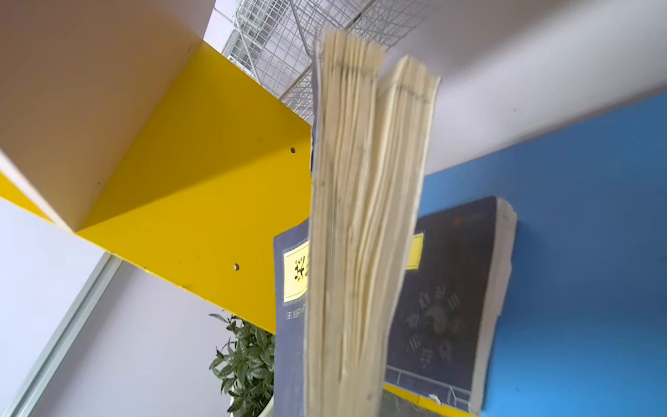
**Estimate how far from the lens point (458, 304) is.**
24.8 centimetres.

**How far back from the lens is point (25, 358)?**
52.2 centimetres.

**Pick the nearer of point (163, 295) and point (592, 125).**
Point (592, 125).

